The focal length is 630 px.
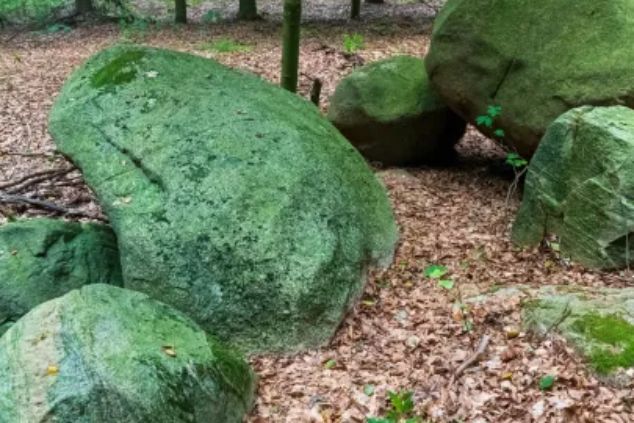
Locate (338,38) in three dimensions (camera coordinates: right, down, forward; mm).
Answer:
(452, -3473, 12673)

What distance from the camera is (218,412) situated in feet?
11.3

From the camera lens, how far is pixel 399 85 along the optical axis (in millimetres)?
7732

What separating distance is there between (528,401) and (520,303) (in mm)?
842

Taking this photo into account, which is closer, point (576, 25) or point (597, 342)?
point (597, 342)

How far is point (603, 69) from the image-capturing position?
5.48 m

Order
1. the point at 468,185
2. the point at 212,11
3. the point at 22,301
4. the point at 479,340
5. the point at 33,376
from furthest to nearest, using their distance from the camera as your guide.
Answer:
the point at 212,11, the point at 468,185, the point at 22,301, the point at 479,340, the point at 33,376

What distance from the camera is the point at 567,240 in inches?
192

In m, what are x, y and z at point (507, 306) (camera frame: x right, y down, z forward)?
(1.25, 0.62, 4.04)

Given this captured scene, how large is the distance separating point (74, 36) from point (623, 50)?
12.0m

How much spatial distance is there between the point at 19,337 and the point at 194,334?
0.88 m

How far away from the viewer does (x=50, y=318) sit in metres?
3.49

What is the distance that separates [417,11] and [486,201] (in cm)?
1011

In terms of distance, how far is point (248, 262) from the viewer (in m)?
4.22

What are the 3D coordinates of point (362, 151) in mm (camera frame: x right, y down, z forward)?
(568, -746, 7792)

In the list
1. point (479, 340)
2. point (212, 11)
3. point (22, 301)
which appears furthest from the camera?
point (212, 11)

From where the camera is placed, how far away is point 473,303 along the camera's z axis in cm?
427

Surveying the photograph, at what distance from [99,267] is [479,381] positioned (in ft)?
9.88

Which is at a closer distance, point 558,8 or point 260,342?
point 260,342

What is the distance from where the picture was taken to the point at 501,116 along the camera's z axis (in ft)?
20.3

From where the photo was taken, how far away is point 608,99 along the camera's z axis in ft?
17.6

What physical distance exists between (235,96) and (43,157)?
11.1ft

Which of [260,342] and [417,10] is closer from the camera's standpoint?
[260,342]
